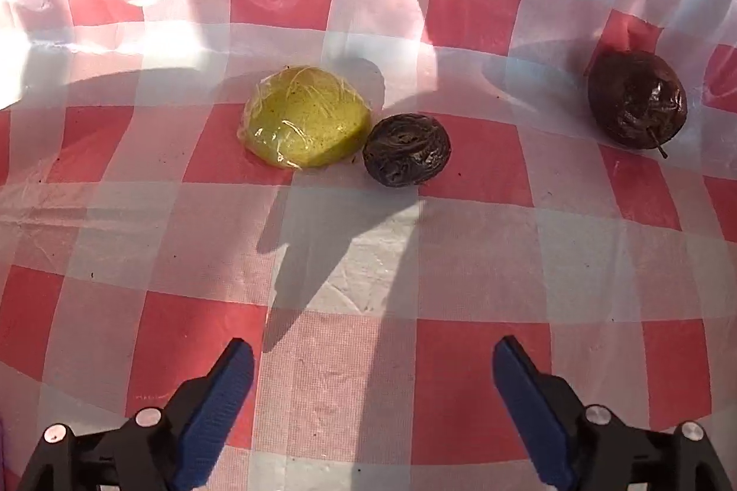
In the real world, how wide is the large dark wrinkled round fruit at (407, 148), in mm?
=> 36 mm
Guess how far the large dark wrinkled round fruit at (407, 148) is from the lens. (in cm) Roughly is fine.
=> 14 cm
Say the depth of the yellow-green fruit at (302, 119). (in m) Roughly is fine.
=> 0.15 m
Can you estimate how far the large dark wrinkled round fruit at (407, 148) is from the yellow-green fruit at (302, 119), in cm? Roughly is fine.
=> 5 cm
